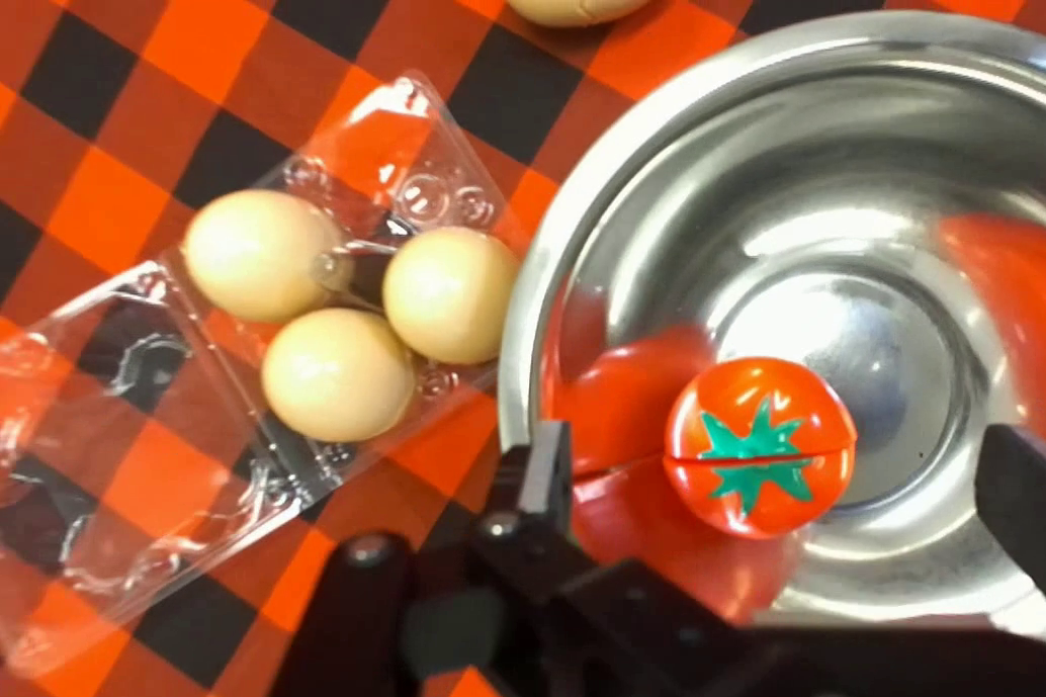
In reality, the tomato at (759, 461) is five centimetres wide.
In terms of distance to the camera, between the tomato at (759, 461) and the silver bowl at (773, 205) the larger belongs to the silver bowl.
